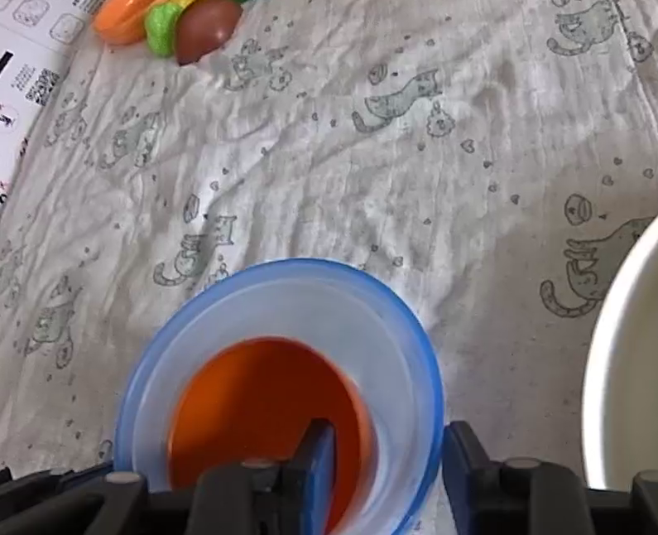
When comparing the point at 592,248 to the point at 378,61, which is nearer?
the point at 592,248

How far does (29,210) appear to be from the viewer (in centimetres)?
41.9

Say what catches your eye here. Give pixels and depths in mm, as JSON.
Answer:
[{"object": "cream plate", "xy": [637, 270], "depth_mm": 183}, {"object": "red-orange bowl", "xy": [247, 393], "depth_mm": 167}]

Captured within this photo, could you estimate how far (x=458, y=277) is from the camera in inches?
9.09

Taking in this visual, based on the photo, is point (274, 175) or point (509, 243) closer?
point (509, 243)

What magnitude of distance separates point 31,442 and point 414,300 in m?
0.223

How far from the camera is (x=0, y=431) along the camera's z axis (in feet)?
1.047

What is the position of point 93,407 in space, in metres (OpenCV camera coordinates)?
(-0.120, 0.069, 0.289)

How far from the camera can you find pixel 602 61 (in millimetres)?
252

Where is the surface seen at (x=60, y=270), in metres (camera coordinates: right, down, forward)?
(-0.167, 0.001, 0.357)

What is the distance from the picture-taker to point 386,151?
0.915 feet

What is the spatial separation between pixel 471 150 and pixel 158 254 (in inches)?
6.54

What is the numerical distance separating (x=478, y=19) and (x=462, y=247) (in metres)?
0.137

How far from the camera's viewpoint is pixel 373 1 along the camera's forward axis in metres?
0.338

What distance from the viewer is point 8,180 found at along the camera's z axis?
496mm

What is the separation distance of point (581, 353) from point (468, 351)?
0.041 meters

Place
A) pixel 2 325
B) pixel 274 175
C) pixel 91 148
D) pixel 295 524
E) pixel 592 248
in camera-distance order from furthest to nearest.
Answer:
pixel 91 148 > pixel 2 325 > pixel 274 175 > pixel 592 248 > pixel 295 524

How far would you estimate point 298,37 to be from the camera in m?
0.355
